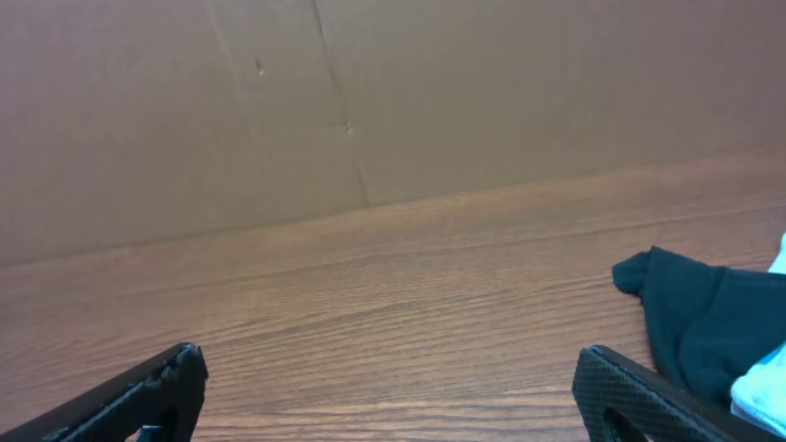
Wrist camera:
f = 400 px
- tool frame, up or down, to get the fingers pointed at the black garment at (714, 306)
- Down.
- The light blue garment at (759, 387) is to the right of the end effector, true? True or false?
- true
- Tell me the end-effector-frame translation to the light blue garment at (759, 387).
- 0.202 m to the right, 0.102 m down, 0.089 m forward.
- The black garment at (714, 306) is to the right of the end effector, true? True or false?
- true
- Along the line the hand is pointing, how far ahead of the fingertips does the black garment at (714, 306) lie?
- About 0.161 m.
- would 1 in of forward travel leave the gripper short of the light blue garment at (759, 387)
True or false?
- true
